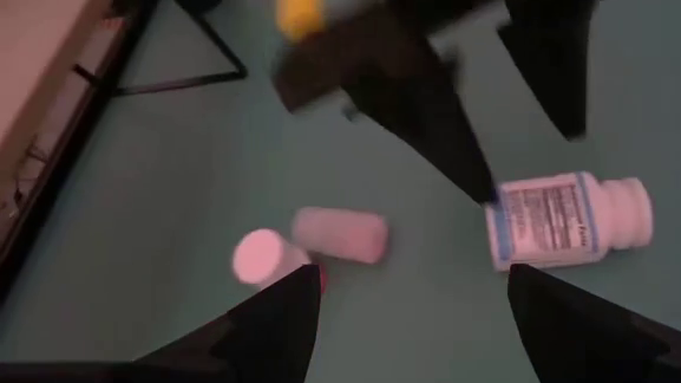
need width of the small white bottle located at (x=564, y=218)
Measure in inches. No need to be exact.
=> 2
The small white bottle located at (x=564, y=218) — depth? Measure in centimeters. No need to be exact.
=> 21
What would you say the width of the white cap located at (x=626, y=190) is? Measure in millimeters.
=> 21
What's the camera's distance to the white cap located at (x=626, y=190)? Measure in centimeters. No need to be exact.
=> 21
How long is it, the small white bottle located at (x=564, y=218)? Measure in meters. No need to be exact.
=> 0.08
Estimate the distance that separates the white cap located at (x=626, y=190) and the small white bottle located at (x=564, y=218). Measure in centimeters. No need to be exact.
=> 4
